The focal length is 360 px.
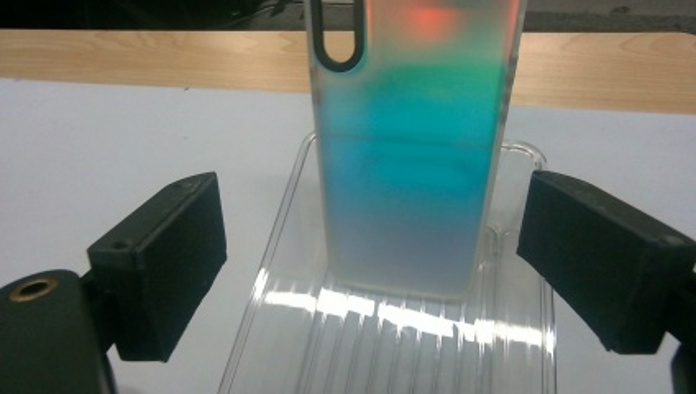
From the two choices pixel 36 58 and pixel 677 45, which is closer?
pixel 677 45

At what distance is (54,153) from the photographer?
29.6 cm

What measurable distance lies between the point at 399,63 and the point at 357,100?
22mm

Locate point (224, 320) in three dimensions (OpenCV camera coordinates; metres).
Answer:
(-0.070, 0.070, 0.201)

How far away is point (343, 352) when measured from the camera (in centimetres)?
18.1

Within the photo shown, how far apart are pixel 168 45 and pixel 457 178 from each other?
369 millimetres

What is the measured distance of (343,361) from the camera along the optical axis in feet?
0.586

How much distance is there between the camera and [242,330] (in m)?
0.196

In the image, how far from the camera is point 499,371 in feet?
0.538

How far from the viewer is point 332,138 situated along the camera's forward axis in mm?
150

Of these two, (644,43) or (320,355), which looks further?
(644,43)

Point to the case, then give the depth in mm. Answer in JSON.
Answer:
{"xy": [414, 155], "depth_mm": 147}

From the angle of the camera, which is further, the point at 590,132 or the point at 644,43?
the point at 644,43

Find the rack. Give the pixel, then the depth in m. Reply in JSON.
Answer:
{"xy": [394, 345], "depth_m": 0.178}

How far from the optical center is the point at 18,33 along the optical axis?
448mm

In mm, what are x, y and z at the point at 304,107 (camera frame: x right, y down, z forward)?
(-33, -68, 272)

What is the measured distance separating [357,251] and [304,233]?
46 millimetres

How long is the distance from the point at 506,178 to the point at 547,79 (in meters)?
0.116

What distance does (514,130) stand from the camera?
0.762 ft
